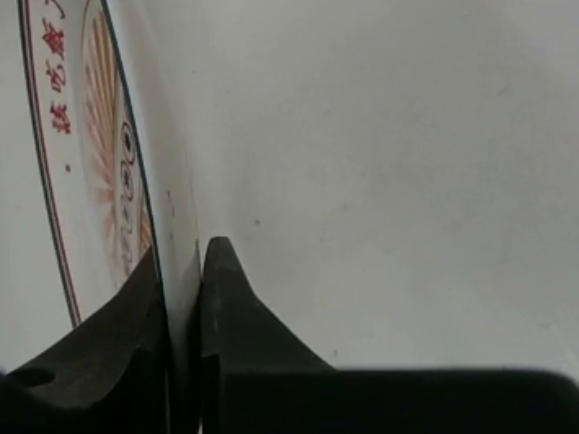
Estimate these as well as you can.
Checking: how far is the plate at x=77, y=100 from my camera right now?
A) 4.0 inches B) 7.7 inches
B

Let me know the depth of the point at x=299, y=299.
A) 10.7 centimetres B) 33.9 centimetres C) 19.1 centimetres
B

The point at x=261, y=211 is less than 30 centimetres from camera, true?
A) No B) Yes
A

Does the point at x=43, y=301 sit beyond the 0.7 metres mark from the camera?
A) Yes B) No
B

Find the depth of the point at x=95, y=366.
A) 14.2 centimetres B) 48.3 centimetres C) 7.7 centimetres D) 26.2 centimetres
C

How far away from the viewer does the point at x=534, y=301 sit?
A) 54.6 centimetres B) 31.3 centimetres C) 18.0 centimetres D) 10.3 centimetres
B

